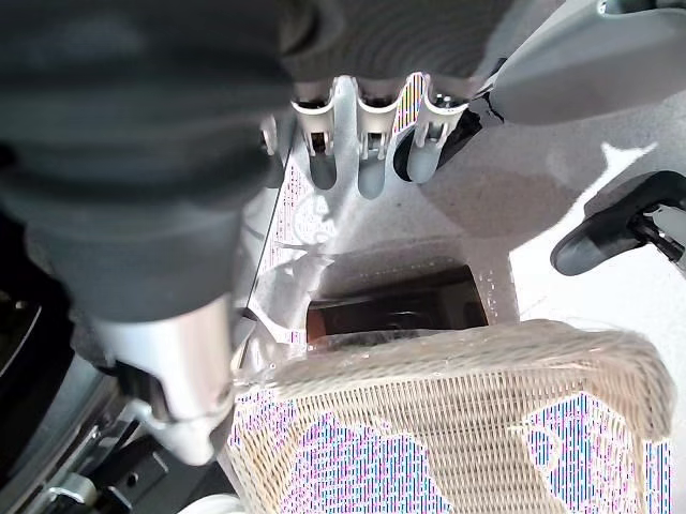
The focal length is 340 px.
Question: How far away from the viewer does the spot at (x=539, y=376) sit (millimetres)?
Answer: 324mm, roughly.

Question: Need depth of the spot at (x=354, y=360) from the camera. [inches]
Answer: Somewhere near 10.8in.

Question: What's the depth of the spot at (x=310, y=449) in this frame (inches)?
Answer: It's 14.2in away.

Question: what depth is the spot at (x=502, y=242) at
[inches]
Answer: About 22.7in.

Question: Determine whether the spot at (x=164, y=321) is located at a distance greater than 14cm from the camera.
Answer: No

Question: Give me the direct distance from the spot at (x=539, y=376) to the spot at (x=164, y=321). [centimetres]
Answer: It's about 35.6cm.

